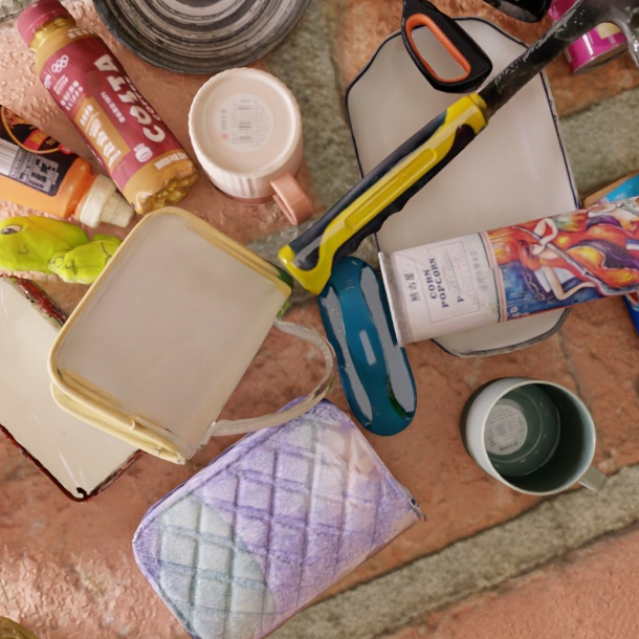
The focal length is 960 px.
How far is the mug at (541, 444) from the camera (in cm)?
73.1
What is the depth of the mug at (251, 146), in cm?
71.3
